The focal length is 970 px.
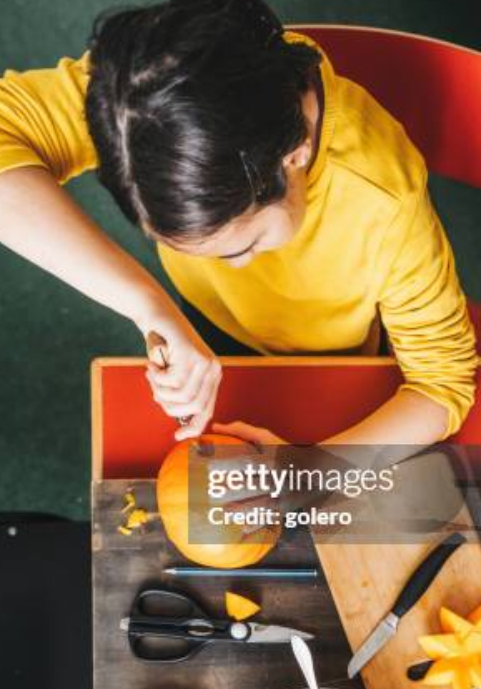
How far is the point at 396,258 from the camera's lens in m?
1.01

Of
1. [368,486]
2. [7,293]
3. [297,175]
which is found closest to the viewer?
[297,175]

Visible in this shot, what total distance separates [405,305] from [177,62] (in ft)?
1.33

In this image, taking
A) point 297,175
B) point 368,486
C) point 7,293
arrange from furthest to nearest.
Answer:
1. point 7,293
2. point 368,486
3. point 297,175

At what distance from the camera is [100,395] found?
3.60 feet

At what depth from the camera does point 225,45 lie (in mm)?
769

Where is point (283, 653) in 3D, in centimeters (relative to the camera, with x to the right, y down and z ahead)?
(4, 32, 101)

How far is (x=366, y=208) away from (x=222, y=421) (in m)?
0.29

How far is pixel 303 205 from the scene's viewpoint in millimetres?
931

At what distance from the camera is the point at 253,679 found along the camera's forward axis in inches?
39.5

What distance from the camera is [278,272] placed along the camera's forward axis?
1086 millimetres

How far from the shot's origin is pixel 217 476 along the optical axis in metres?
1.01

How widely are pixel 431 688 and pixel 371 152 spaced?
0.54 meters

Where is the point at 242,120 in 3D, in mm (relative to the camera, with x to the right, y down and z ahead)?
(1, -178, 769)

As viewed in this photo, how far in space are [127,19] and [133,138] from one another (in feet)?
0.35

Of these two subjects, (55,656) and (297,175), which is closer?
(297,175)

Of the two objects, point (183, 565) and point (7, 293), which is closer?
point (183, 565)

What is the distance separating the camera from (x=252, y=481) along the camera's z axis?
1.03 meters

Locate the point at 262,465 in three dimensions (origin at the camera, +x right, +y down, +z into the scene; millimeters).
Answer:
(23, 129, 1040)

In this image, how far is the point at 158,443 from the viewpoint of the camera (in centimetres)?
108

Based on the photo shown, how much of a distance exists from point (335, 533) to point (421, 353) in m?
0.21

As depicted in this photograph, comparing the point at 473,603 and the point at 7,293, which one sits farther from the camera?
the point at 7,293

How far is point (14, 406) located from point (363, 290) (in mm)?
968
